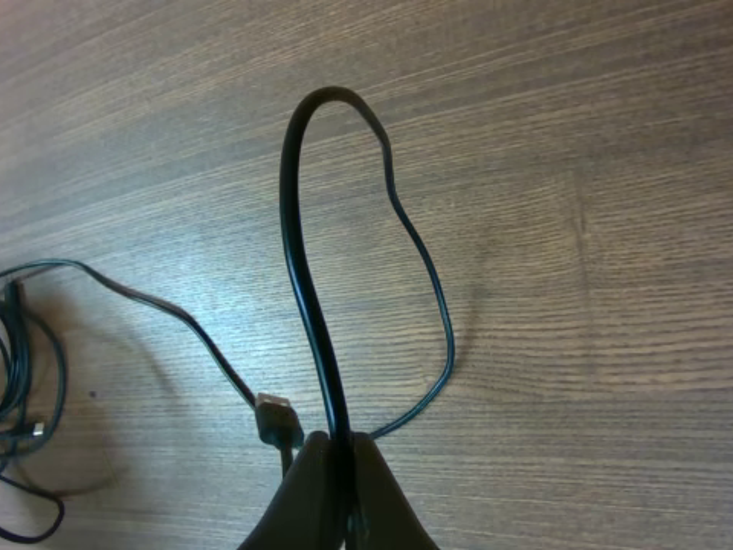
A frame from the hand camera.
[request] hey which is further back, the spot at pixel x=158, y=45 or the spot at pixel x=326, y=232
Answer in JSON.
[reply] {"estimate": "spot at pixel x=158, y=45"}
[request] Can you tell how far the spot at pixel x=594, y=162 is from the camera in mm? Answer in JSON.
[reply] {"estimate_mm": 231}
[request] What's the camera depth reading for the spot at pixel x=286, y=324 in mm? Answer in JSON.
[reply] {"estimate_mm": 276}
